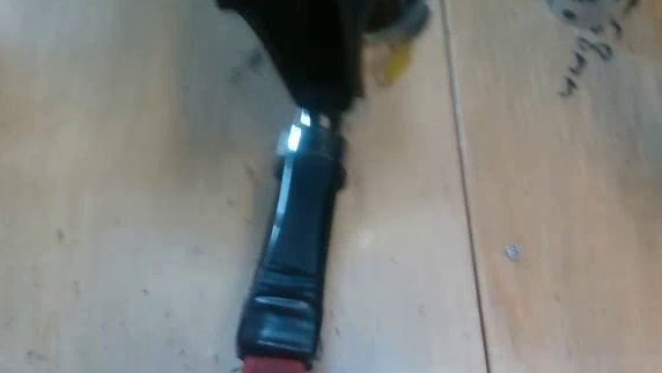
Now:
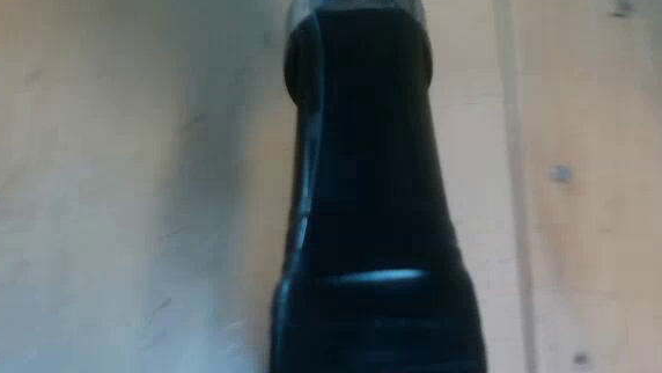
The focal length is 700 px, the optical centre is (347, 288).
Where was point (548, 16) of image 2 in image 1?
[490, 108]
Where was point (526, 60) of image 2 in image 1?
[473, 152]
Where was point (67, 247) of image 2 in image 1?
[98, 370]
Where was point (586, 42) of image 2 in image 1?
[527, 126]
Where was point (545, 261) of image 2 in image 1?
[502, 332]
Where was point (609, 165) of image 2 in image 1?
[555, 236]
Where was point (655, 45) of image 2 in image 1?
[593, 118]
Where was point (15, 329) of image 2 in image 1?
out of view
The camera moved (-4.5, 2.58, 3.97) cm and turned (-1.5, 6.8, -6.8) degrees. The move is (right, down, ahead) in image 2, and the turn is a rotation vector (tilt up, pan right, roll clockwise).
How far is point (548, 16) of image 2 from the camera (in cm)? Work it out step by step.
In image 1: (490, 108)
Lens distortion: small
With the camera's turn undone = (490, 108) rotated by (1.5, -6.8, 6.8) degrees = (427, 105)
Disparity in x = 427 - 548 = -121 px
Pixels from centre = 427 - 347 = 80 px
Depth = (focal length * move right - pixels from centre * move ahead) / disparity = (700 * (-4.5) - 80 * 3.97) / (-121) = (-3150 - 317.6) / (-121) = -3467.6 / (-121) = 28.7 cm
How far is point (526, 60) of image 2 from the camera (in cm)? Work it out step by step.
In image 1: (473, 152)
Lens distortion: small
With the camera's turn undone = (473, 152) rotated by (1.5, -6.8, 6.8) degrees = (405, 146)
Disparity in x = 405 - 526 = -121 px
Pixels from centre = 405 - 347 = 58 px
Depth = (focal length * move right - pixels from centre * move ahead) / disparity = (700 * (-4.5) - 58 * 3.97) / (-121) = (-3150 - 230.26) / (-121) = -3380.26 / (-121) = 27.9 cm
